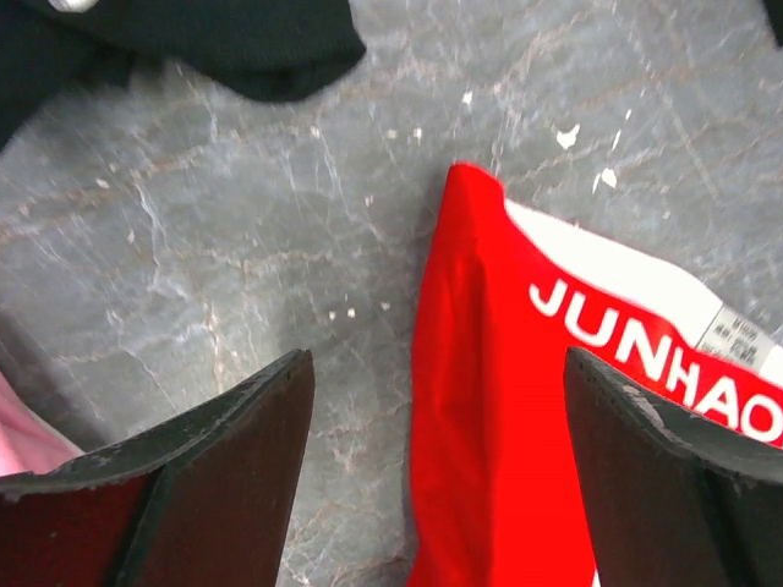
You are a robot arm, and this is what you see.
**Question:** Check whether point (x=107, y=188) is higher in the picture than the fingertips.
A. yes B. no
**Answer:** A

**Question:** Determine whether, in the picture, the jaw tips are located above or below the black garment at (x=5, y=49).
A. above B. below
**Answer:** B

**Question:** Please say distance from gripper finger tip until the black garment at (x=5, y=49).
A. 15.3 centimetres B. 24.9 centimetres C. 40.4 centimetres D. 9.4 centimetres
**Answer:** A

